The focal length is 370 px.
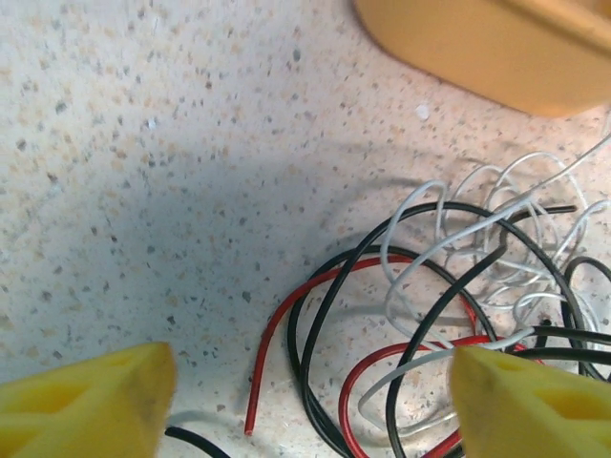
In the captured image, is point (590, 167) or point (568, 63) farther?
point (590, 167)

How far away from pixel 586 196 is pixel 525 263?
0.189 ft

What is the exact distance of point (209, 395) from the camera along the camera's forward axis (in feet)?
0.43

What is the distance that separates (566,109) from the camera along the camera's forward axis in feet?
0.56

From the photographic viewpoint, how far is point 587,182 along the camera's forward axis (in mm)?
193

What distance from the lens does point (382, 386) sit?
0.484 feet

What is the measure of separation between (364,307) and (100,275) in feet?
0.33

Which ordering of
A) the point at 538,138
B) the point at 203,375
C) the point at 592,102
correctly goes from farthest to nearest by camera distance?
the point at 538,138 → the point at 592,102 → the point at 203,375

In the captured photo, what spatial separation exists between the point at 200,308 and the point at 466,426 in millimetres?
92

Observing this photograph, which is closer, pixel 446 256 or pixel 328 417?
pixel 328 417

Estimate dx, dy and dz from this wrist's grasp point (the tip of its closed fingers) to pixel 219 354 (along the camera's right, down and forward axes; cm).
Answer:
(-3.2, 1.1, 4.1)

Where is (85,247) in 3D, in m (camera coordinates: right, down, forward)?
(-0.077, 0.007, 0.128)

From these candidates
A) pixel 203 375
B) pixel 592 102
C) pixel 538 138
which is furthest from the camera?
pixel 538 138

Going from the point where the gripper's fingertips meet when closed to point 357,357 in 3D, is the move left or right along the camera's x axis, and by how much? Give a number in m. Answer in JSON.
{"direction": "right", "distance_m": 0.019}

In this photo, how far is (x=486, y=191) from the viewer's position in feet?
0.58

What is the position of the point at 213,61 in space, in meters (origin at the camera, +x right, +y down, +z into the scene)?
(-0.038, -0.068, 0.151)

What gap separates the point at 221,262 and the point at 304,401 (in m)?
0.06

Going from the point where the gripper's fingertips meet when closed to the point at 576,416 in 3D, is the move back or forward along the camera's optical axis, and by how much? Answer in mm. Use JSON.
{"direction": "back", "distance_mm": 24}

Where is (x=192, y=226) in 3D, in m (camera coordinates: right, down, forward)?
(-0.042, -0.001, 0.139)

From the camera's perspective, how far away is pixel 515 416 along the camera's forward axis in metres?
0.06

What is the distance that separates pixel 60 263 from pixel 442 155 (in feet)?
0.53

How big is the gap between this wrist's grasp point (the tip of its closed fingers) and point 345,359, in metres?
0.06

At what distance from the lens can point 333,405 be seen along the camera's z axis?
0.14 metres

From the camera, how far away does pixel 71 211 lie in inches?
5.08

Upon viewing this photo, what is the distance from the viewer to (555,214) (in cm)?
18.4

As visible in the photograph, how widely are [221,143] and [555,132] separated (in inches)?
6.76
